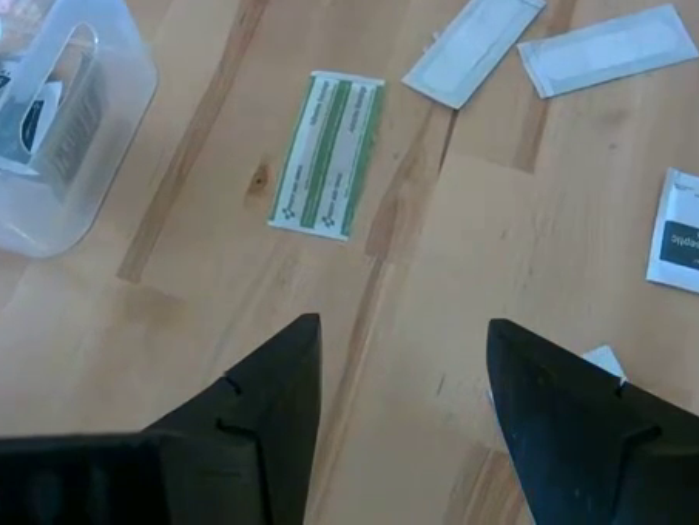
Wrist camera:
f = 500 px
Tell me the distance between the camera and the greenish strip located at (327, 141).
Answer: 0.252 m
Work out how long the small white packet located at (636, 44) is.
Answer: 0.090 m
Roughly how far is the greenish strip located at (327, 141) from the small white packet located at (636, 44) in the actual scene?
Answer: 0.172 m
